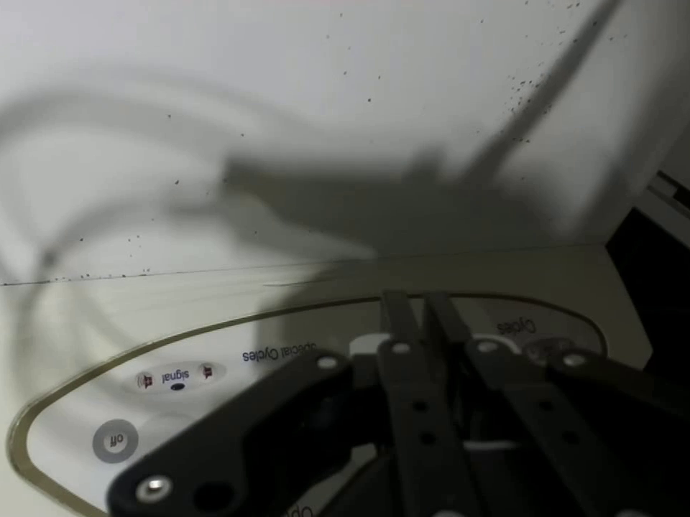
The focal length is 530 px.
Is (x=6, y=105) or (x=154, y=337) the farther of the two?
(x=154, y=337)

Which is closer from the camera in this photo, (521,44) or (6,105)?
(6,105)

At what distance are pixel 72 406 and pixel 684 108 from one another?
15.65 inches

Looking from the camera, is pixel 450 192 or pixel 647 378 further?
pixel 450 192

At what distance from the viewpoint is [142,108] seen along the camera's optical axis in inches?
8.42

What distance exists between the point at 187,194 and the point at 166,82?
0.056 meters

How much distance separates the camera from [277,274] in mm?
302

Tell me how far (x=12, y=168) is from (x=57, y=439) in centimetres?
11.8

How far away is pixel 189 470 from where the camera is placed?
86mm

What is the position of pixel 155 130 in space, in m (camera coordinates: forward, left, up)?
(0.222, 0.081, 0.055)

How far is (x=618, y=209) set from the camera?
1.317 ft

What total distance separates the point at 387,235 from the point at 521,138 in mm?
96

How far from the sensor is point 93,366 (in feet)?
0.806

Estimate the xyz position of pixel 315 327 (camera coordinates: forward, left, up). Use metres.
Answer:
(0.296, 0.017, -0.039)

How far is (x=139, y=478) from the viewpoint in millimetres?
84

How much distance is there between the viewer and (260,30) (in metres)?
0.214

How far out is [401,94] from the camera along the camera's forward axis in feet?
0.855
